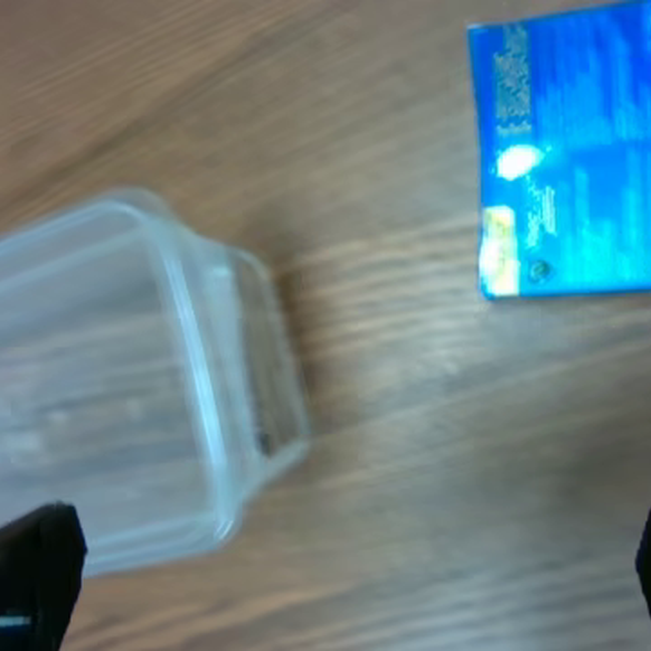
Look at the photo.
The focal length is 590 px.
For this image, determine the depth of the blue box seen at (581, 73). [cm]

22.8

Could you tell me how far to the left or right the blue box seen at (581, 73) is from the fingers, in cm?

right by 8.8

